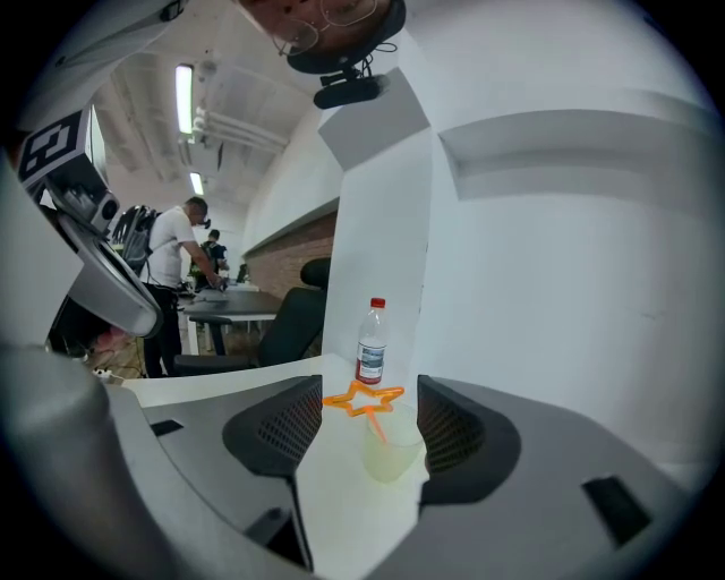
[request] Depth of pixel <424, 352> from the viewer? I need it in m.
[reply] 0.370 m
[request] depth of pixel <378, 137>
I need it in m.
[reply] 0.422 m
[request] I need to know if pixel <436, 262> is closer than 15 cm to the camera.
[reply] No
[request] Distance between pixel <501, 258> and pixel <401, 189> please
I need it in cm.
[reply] 30.9 cm
